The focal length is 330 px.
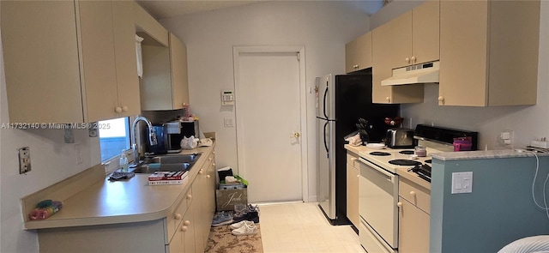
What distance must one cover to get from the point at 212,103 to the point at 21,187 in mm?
2662

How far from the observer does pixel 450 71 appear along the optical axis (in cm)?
218

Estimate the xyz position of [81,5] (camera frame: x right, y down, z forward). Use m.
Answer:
(-0.85, -0.53, 1.44)

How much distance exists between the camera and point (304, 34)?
4051 millimetres

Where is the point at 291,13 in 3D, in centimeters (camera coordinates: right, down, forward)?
(21, -139, 401)

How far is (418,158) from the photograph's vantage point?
8.34 ft

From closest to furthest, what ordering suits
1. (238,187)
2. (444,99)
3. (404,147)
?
(444,99)
(404,147)
(238,187)

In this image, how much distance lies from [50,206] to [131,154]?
1442 mm

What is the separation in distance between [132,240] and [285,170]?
2785mm

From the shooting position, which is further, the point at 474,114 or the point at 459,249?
the point at 474,114

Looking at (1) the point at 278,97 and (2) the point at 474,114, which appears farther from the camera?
(1) the point at 278,97

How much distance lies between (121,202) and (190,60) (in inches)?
103

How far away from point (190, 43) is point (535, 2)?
3.26 meters

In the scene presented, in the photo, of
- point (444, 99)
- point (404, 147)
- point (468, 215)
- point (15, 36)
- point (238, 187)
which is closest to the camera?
point (15, 36)

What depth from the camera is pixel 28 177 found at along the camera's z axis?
148 cm

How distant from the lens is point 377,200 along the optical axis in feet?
8.53

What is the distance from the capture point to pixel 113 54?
5.84 ft

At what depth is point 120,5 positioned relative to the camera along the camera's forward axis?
1.93 metres

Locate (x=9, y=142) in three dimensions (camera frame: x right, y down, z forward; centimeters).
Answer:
(-112, 7, 138)

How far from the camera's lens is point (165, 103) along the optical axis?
10.3ft

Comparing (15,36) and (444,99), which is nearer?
(15,36)

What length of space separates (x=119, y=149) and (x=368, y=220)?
2255 millimetres

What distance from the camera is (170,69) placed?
124 inches
